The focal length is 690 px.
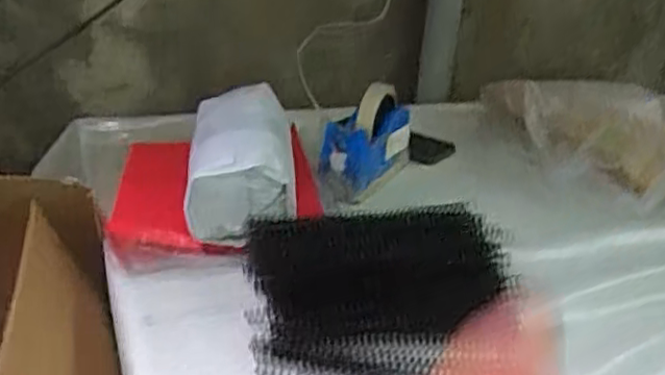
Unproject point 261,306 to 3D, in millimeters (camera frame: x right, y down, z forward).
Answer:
(-61, 101, 587)

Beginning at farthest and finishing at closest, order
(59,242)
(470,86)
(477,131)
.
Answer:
(470,86), (477,131), (59,242)

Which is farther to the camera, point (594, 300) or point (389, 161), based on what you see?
point (389, 161)

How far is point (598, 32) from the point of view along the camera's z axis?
134.8 centimetres

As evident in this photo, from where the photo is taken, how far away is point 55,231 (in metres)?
0.684

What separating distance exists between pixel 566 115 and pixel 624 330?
39.0 cm

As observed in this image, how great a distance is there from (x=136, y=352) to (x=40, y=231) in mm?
212

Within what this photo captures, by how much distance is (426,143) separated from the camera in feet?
3.075

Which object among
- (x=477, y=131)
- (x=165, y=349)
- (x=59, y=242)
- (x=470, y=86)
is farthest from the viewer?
(x=470, y=86)

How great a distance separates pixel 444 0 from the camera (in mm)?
1181

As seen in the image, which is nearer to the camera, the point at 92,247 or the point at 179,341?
the point at 179,341

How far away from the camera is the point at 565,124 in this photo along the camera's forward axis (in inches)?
36.01

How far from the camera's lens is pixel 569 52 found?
136.0 cm

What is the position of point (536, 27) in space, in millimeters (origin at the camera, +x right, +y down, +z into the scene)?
(388, -305, 1304)

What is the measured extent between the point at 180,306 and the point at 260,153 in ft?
0.495

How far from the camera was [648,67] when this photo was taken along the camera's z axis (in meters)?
1.447

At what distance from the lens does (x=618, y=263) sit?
0.701 meters

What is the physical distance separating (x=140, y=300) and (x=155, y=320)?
27 millimetres

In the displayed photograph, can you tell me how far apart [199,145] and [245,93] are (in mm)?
105

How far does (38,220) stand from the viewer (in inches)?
26.74

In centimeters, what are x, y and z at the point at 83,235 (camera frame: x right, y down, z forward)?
(-24.1, 4.7, 67.3)

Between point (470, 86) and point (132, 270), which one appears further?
point (470, 86)

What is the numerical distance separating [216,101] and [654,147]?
0.520 metres
